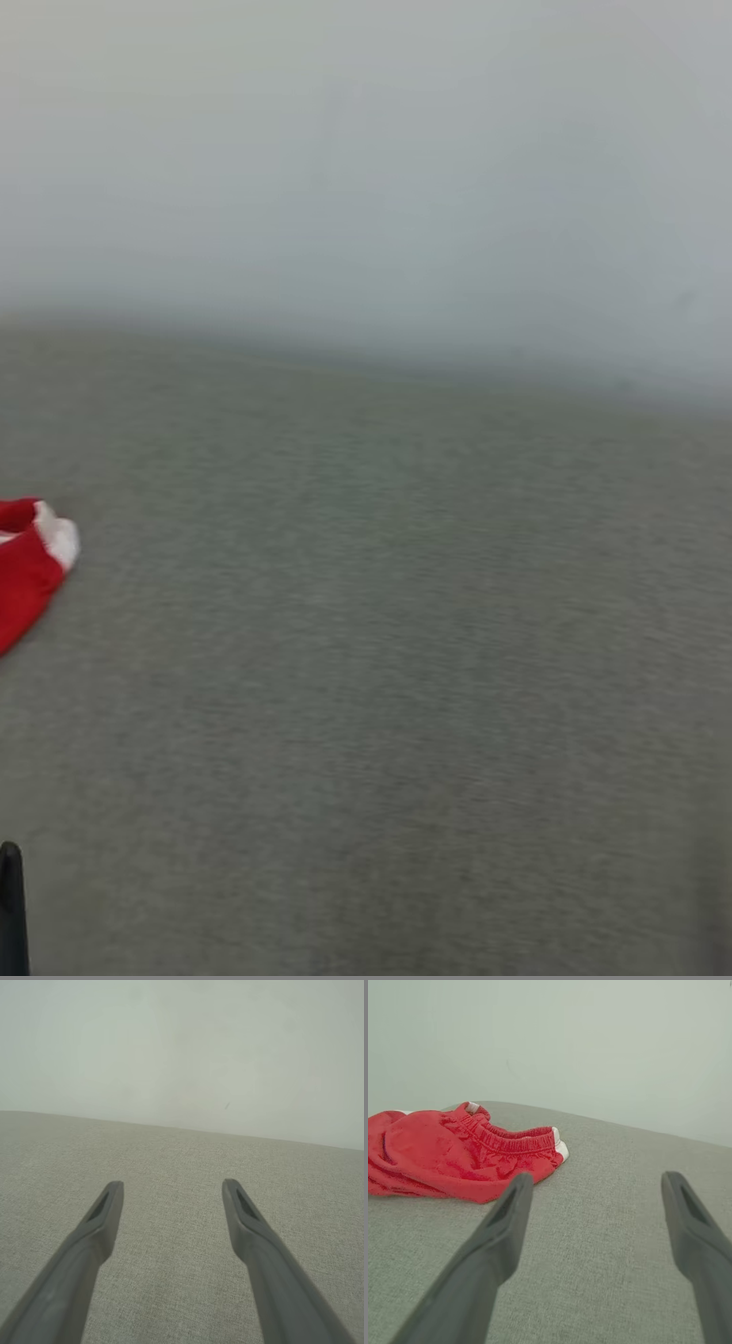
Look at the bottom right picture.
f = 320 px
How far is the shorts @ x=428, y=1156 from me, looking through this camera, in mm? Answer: 329
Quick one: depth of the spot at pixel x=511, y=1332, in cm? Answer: 20.6
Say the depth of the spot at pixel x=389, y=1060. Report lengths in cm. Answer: 80.0
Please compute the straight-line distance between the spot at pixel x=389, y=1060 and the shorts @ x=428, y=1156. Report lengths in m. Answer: 0.582
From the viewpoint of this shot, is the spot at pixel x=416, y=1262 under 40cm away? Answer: yes
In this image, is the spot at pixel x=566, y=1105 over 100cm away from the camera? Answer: no
